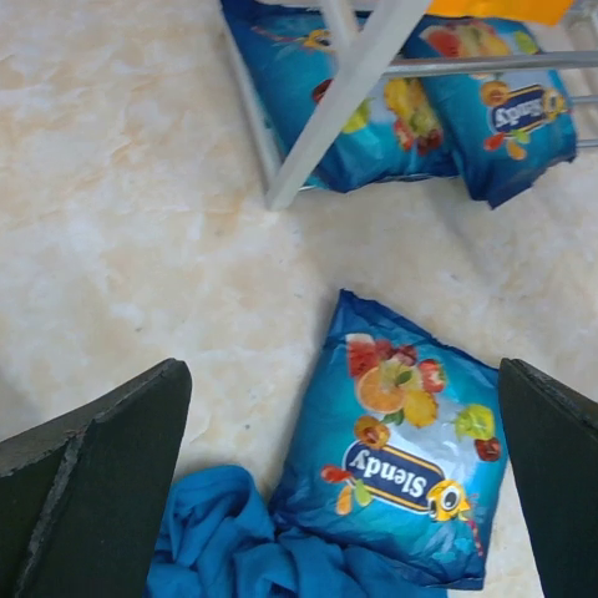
Is the teal-blue cloth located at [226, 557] right of the gripper or left of it? left
How much space is there between your fingertips and the blue bag located at [394, 467], in mm? Leave out the unit. 272
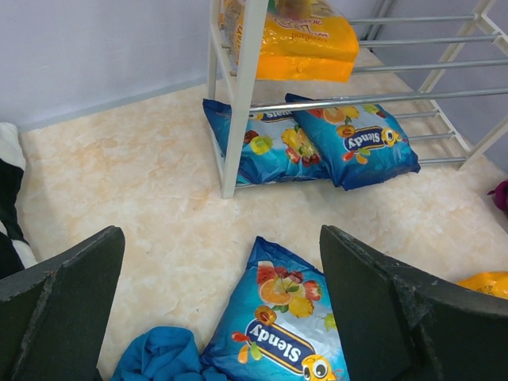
Is the teal-blue cloth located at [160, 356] right of the gripper or left of it? left
How much space is there between your fingertips and the blue bag located at [275, 340], in mm? Leave out the unit. 302
